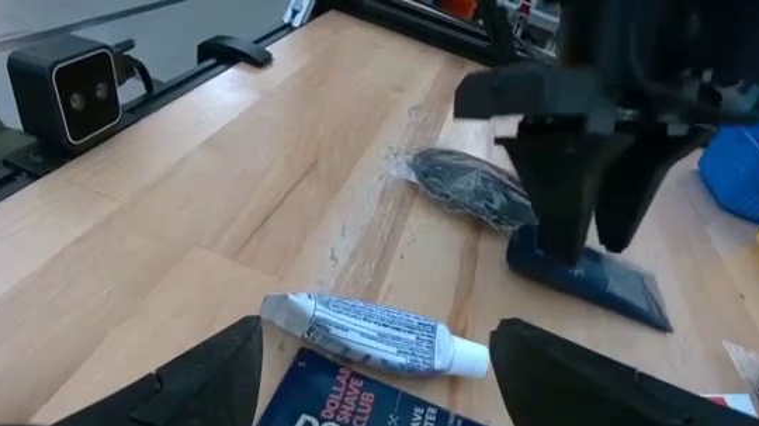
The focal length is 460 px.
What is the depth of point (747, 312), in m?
0.291
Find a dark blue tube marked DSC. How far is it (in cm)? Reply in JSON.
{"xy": [364, 422], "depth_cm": 15.8}
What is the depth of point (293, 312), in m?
0.181
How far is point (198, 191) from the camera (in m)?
0.251
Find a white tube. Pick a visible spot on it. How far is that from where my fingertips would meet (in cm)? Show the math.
Where the fingertips would meet: at (374, 335), depth ~ 10.9 cm
White tube: at (371, 335), depth ~ 17.9 cm
Ahead = object depth - fingertip depth = 17.9 - 10.9 = 7.0 cm
Right of the fingertips ~ 0.6 cm
Down from the fingertips ~ 1.2 cm
Total distance = sqrt(ahead**2 + right**2 + down**2) = sqrt(7.0**2 + 0.6**2 + 1.2**2) = 7.1 cm
